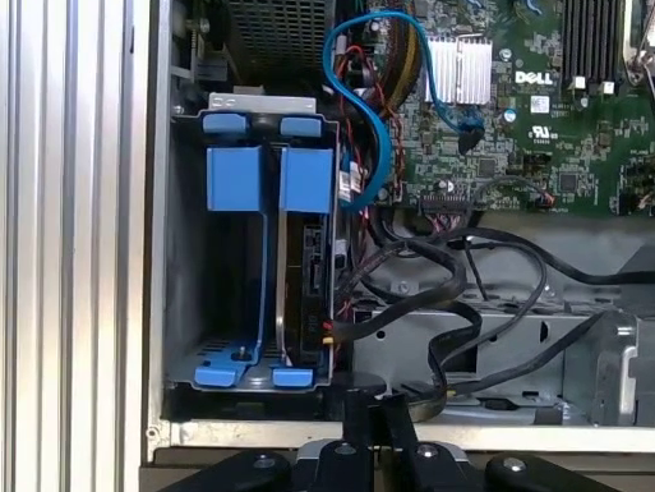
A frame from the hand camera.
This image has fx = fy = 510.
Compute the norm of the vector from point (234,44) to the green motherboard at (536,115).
0.213 m
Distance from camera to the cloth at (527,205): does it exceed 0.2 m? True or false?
not in this picture
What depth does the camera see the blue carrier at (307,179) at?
0.210 m
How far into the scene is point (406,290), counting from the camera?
0.358 m
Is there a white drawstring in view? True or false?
false
